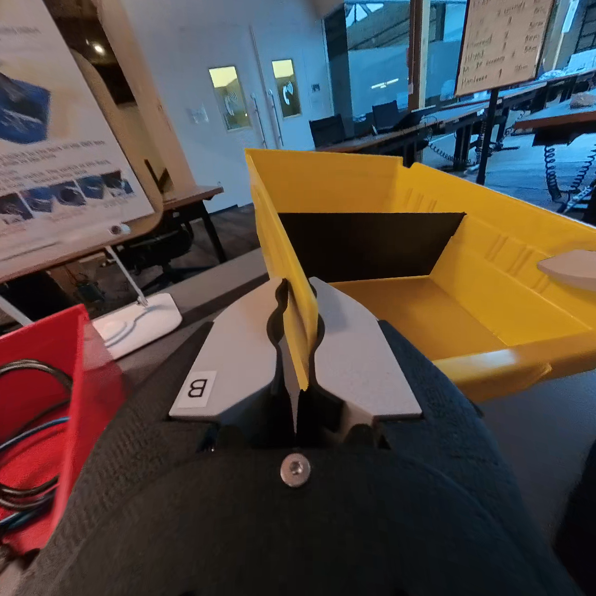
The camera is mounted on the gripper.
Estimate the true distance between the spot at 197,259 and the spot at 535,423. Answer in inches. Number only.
115.2

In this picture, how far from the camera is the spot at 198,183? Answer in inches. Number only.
164.8

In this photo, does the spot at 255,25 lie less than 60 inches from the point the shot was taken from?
No.

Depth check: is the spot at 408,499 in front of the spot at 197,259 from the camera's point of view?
Yes.

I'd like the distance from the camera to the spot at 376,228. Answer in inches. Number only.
9.0

